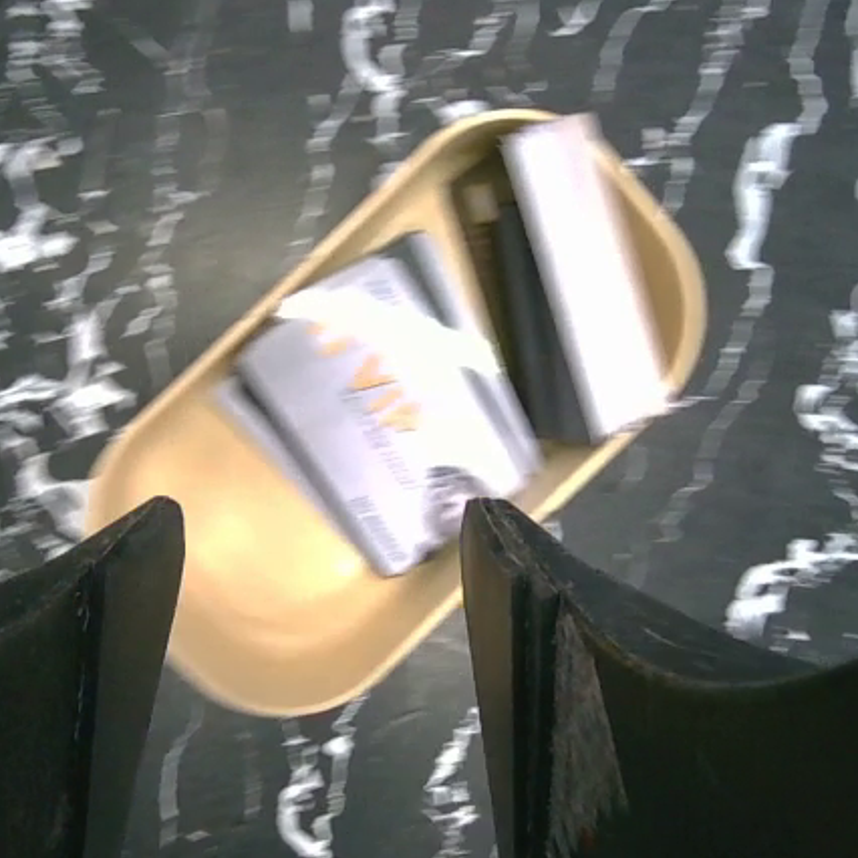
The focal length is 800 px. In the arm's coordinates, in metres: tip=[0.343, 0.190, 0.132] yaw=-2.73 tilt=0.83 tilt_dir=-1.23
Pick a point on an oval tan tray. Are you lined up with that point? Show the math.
Oval tan tray: pixel (289, 627)
Going straight down, the gripper lands at: (305, 460)
Offset right in the picture ≈ -0.006 m
Offset up in the picture ≈ -0.058 m
Picture right, in the arm's axes = (cos(yaw), sin(yaw)) = (cos(-2.73), sin(-2.73)) = (-0.916, -0.400)
Picture up, in the arm's axes = (-sin(yaw), cos(yaw)) = (0.400, -0.916)
Move = offset right × picture right + offset up × picture up = -0.006 × (-0.916, -0.400) + (-0.058) × (0.400, -0.916) = (-0.018, 0.056) m
Goal = tip + move = (0.343, 0.190) + (-0.018, 0.056) = (0.325, 0.246) m
Length of the move = √((-0.018)² + 0.056²) = 0.059 m
Lined up (within 0.02 m)? 0.059 ≥ 0.02, so no
